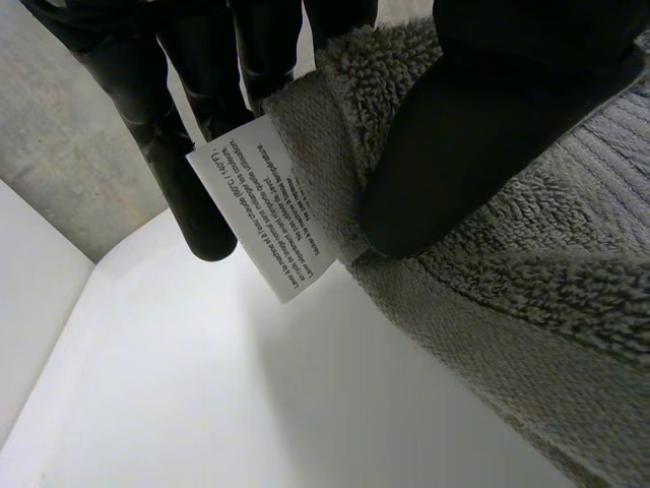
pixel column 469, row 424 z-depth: 116 millimeters
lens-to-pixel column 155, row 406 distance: 211 millimeters
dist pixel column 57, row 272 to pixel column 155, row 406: 344 millimeters
